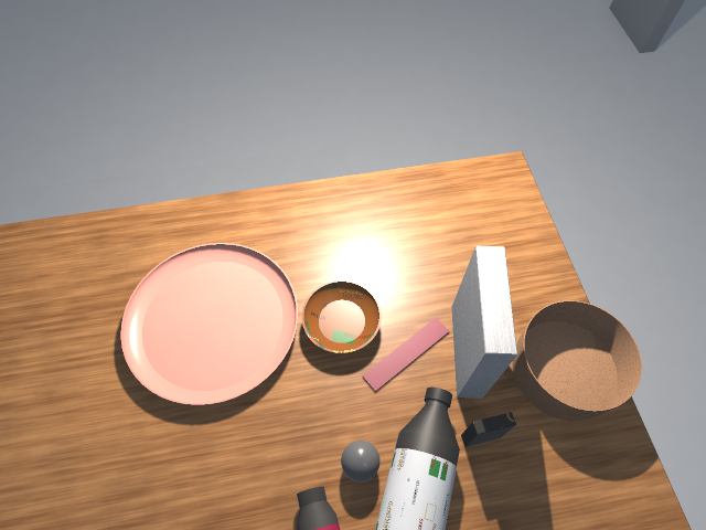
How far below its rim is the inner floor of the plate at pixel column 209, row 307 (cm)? 1.5 centimeters
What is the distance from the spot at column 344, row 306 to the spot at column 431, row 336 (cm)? 11.8 centimeters
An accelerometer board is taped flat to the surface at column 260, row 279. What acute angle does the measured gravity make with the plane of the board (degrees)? 88 degrees
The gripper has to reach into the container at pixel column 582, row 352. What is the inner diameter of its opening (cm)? 12.9 centimeters
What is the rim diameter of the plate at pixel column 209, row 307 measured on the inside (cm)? 21.6 centimeters
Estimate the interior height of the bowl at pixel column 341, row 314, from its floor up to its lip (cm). 1.9 centimeters
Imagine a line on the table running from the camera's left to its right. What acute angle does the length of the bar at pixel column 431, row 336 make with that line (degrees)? 39 degrees
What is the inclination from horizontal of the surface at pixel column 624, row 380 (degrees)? 87 degrees
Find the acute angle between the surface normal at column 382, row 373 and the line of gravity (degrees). 0 degrees
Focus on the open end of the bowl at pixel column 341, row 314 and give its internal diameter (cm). 9.5 centimeters
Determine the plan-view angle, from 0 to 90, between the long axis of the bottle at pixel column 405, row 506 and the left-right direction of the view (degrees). 74 degrees
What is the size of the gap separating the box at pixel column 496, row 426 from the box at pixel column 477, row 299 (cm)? 3.4 centimeters
